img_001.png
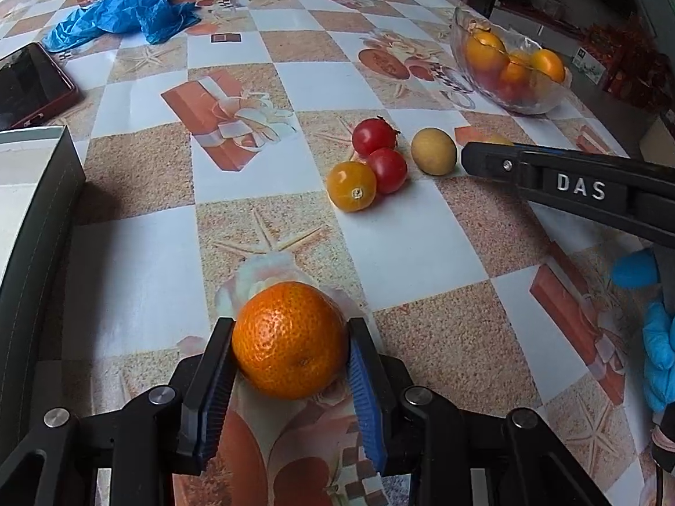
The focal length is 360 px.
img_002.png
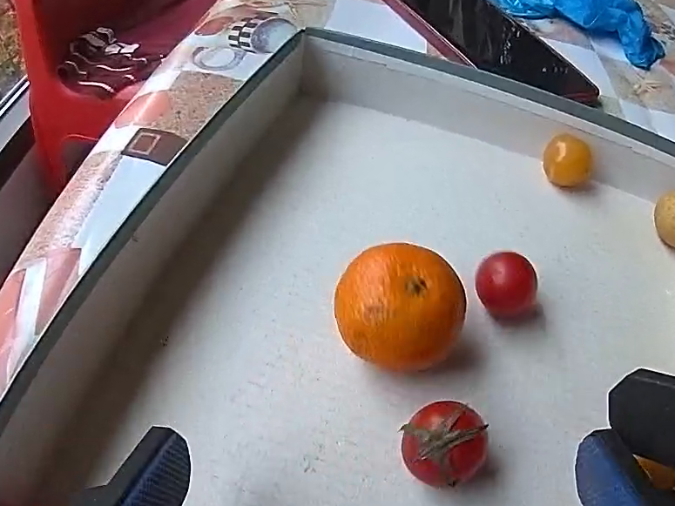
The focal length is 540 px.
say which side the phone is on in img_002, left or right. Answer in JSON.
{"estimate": "right"}
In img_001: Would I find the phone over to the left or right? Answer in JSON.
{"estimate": "left"}
